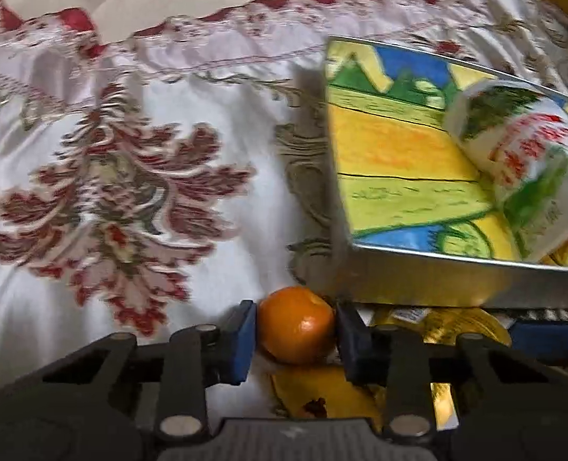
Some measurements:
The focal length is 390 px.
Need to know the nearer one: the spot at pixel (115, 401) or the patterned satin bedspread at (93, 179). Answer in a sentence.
Looking at the spot at pixel (115, 401) and the patterned satin bedspread at (93, 179), the camera sits closer to the spot at pixel (115, 401).
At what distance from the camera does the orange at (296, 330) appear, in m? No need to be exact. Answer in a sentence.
In camera coordinates, the orange at (296, 330) has a depth of 0.14 metres.
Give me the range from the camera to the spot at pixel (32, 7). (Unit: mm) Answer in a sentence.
The estimated depth of the spot at pixel (32, 7) from the camera is 258 millimetres.
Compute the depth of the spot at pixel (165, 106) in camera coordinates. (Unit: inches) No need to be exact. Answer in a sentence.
The range from the camera to the spot at pixel (165, 106) is 10 inches.
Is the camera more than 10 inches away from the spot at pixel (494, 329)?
nope
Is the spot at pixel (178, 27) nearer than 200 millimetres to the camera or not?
nope
